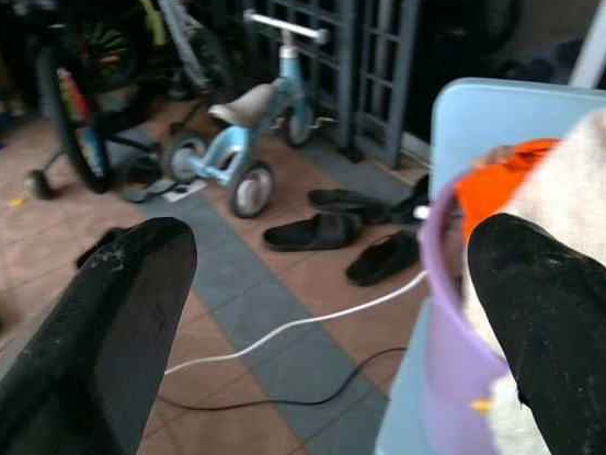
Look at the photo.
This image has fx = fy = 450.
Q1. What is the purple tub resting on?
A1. A light blue plastic chair

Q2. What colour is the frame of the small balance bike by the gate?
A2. The small bike's frame is light blue.

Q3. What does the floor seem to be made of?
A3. The floor seems to be made of tiles.

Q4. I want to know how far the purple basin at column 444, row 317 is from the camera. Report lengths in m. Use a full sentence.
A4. The camera depth at the purple basin at column 444, row 317 is 0.361 m.

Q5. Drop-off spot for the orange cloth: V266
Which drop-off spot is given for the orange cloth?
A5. The drop-off spot for the orange cloth is V266.

